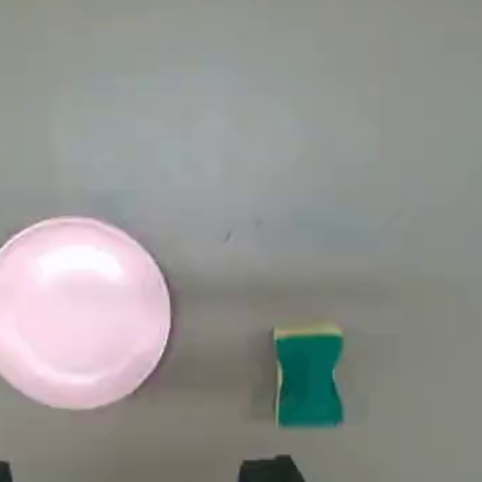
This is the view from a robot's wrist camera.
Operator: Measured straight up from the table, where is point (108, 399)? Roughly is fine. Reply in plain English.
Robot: Relative to the table, the height of point (108, 399) is 22 millimeters.
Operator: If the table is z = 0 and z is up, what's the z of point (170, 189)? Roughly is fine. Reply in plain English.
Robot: Point (170, 189) is 0 millimeters above the table.
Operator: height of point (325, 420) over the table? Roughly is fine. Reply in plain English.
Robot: Measured up from the table, point (325, 420) is at 22 millimeters.
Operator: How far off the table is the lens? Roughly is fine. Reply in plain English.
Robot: The lens's height over the table is 554 millimeters.
